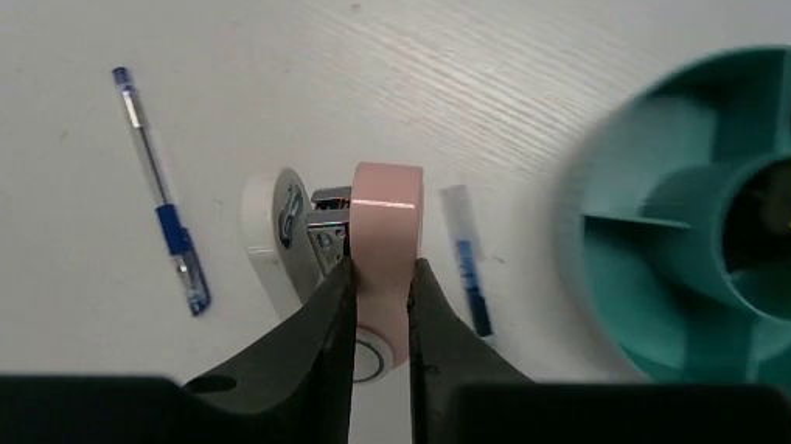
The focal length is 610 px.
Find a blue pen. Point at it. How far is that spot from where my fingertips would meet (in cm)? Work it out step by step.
Where the fingertips would meet: at (384, 274), depth ≈ 14.9 cm
Blue pen: at (177, 236), depth ≈ 34.5 cm
Forward = object depth − fingertip depth = 34.5 − 14.9 = 19.6 cm
Right of the fingertips ≈ -12.6 cm
Down from the fingertips ≈ 0.1 cm
Straight-line distance = √(forward² + right² + down²) = √(19.6² + (-12.6)² + 0.1²) = 23.3 cm
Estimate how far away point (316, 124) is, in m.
0.345
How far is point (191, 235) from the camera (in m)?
0.351
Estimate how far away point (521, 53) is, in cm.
33.6
